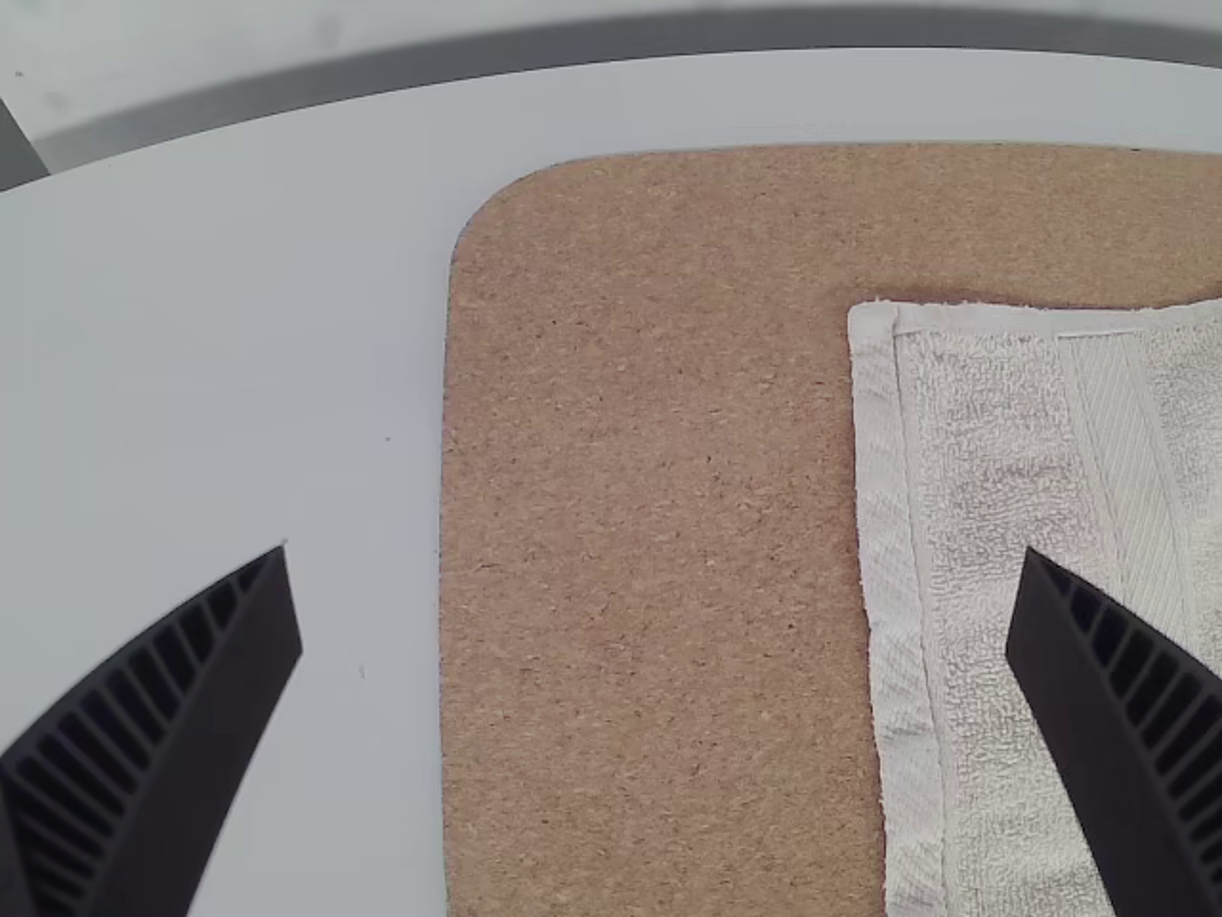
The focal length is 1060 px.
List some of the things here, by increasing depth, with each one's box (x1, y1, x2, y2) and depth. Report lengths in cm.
- brown cork mat: [441, 147, 1222, 917], 24.4 cm
- white towel: [850, 300, 1222, 917], 25.6 cm

